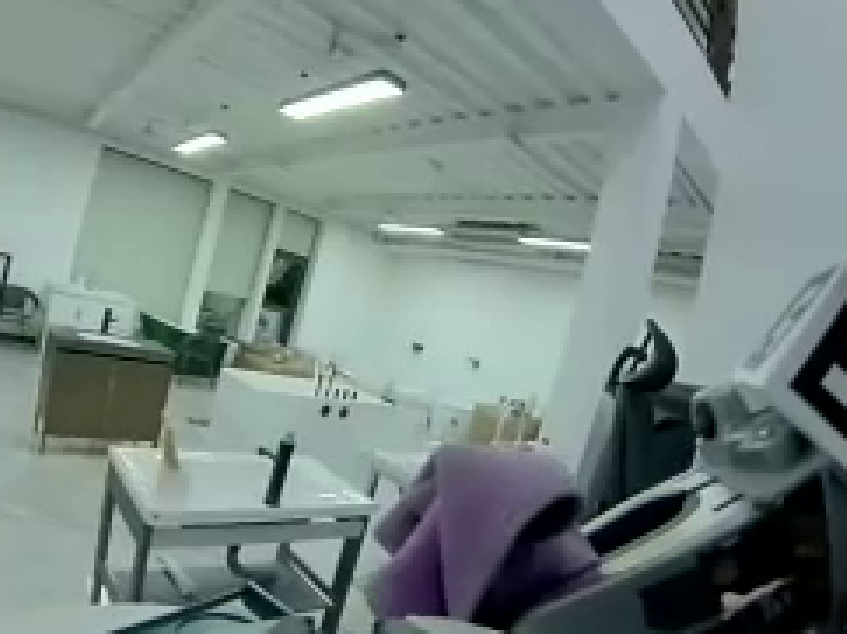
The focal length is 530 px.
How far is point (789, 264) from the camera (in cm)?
233.8
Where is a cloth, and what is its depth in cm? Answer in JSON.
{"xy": [467, 527], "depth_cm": 17.7}
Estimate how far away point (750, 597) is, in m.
0.15
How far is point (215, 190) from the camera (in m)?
4.81
